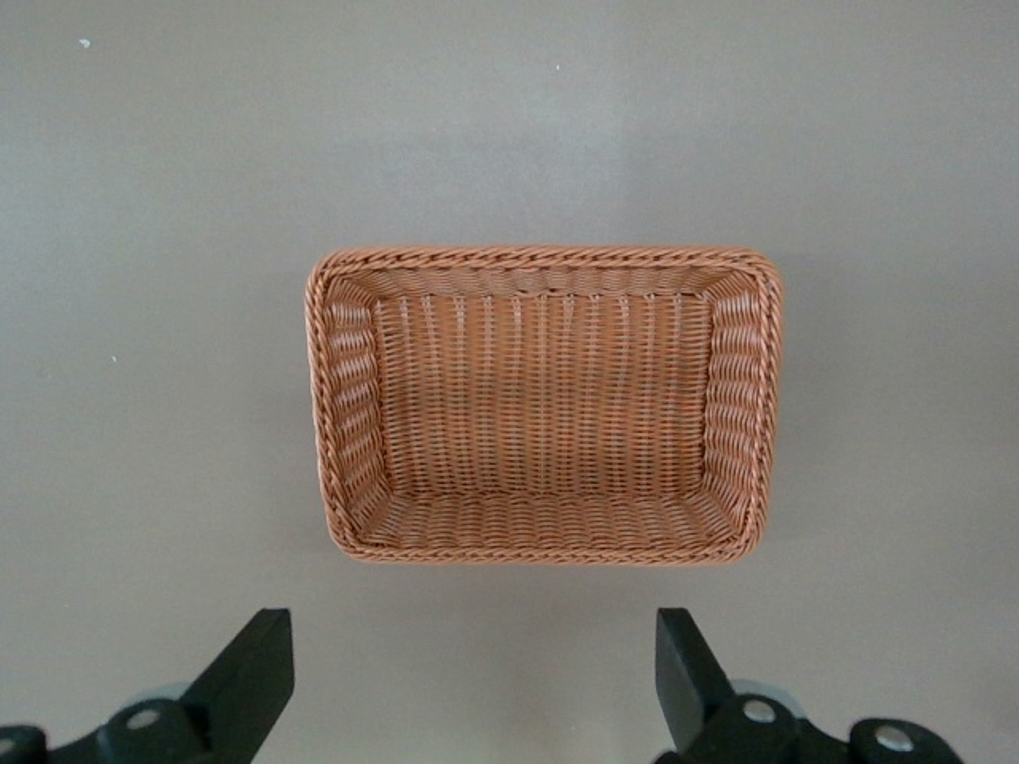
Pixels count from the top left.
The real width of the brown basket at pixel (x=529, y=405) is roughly 238 millimetres.
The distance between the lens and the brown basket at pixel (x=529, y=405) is 514 millimetres.
